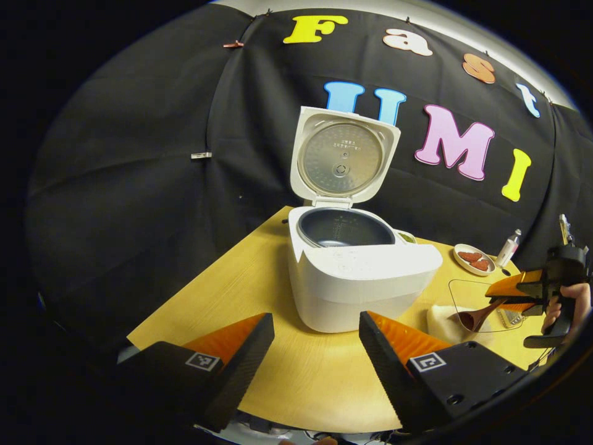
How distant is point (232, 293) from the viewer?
0.369 meters

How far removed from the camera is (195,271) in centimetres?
93.4

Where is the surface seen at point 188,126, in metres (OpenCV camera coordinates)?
(-0.468, -0.457, 0.649)

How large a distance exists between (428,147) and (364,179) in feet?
1.470

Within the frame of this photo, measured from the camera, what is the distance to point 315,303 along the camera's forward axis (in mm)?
255

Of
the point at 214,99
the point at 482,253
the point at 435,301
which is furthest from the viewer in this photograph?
the point at 214,99

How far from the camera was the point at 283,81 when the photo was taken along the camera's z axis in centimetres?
65.2

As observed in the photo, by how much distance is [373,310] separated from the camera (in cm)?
26.0

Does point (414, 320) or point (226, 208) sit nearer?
point (414, 320)

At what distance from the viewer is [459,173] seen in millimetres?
599

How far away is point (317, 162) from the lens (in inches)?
16.72

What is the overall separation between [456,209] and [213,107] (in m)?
1.219

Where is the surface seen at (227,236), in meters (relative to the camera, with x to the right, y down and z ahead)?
(-0.360, 0.080, 0.982)

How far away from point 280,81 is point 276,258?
32.13 inches

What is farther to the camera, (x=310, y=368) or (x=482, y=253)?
(x=482, y=253)

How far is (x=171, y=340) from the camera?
22.9 centimetres

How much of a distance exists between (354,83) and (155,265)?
3.972 feet

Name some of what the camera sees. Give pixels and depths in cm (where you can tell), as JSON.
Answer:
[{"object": "spoon", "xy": [477, 315]}, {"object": "white rice cooker", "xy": [359, 274], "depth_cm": 21.8}]
